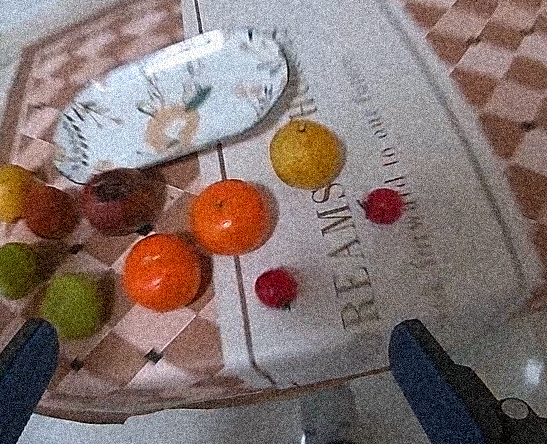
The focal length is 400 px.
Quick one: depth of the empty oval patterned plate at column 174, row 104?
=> Roughly 15.2 inches from the viewpoint.
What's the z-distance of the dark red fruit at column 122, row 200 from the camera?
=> About 12.3 inches.
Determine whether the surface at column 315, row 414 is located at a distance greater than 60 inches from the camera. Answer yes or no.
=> no
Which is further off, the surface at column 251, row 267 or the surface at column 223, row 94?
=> The surface at column 223, row 94 is more distant.
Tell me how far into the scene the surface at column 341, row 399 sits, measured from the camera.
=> Depth: 37.4 inches.
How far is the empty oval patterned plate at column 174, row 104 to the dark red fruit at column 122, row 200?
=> Approximately 5.0 inches.
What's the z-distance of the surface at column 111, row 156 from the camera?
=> 14.7 inches from the camera.
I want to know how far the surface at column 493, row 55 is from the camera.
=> Roughly 13.3 inches from the viewpoint.
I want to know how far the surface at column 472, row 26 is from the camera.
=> 14.1 inches from the camera.
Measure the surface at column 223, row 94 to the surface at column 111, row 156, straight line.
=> Estimated: 5.0 inches.
